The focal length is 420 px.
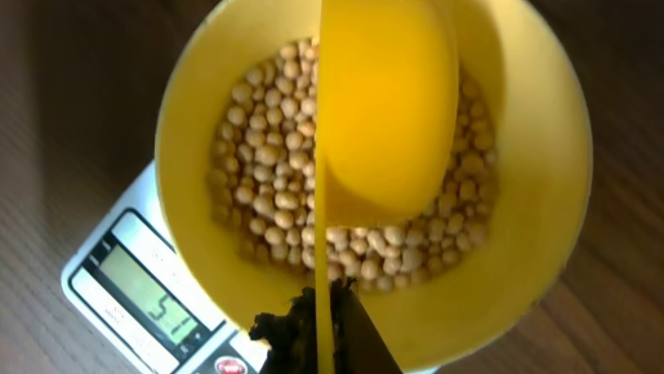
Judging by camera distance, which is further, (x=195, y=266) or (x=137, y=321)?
(x=137, y=321)

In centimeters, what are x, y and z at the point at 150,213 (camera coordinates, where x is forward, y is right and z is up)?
(18.5, -8.2, -1.2)

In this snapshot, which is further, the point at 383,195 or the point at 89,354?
the point at 89,354

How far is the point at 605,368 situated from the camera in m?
0.20

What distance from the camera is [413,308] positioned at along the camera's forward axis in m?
0.14

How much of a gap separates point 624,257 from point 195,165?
19.2 centimetres

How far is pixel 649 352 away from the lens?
0.20 m

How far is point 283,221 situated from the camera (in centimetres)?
14.7

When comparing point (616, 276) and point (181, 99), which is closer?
point (181, 99)

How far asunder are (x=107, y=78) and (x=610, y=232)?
0.25 metres

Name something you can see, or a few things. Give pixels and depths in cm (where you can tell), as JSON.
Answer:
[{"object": "yellow scoop", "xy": [388, 92], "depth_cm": 9.7}, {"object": "pale yellow bowl", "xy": [543, 103]}]

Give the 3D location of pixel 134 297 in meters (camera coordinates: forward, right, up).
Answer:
(0.193, -0.093, -0.052)

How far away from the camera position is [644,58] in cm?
18.9

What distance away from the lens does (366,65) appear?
9.6 cm

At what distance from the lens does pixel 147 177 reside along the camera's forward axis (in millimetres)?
181

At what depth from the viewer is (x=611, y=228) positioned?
19.5 cm

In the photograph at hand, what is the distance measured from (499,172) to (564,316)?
0.325 ft

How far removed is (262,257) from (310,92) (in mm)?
61
